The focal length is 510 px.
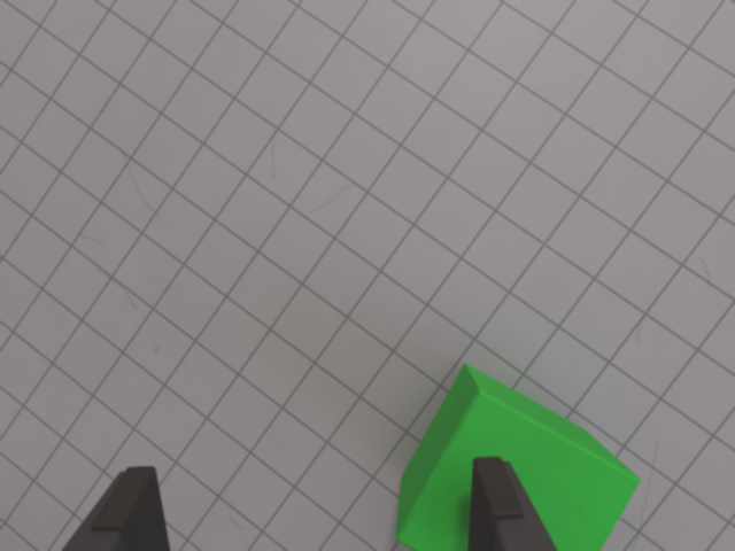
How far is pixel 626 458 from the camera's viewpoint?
151 millimetres

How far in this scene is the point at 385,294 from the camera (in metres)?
0.159

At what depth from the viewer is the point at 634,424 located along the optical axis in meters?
0.151

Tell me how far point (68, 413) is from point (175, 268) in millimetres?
61

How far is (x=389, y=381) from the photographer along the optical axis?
159 mm

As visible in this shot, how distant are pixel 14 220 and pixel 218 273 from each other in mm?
75

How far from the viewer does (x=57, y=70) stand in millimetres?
172

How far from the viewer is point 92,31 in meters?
0.171

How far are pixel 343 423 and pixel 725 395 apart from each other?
113mm

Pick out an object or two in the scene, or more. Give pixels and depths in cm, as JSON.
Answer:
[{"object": "block", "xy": [539, 455], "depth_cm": 11.5}]

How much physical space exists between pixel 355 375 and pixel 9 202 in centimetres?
13.2

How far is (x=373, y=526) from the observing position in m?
0.159

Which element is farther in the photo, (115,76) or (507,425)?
(115,76)

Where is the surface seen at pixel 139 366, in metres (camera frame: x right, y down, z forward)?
(-0.075, 0.030, 0.168)

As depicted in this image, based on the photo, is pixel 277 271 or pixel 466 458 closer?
pixel 466 458

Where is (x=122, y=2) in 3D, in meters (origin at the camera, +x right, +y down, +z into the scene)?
(-0.082, -0.091, 0.170)

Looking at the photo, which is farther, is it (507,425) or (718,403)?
(718,403)

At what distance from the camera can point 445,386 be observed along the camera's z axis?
0.157 meters
